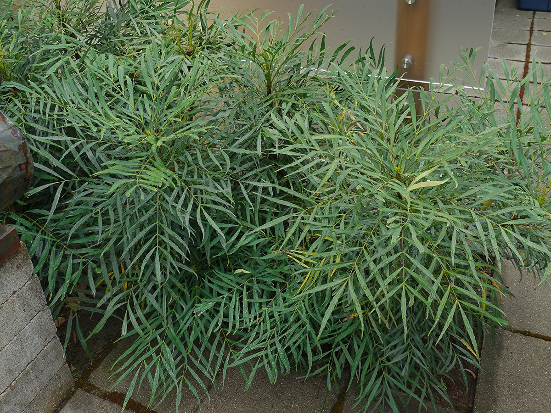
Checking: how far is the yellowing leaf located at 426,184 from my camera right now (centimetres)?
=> 210
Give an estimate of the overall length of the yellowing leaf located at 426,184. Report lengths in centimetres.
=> 12
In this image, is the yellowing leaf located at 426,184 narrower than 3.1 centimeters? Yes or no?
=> yes
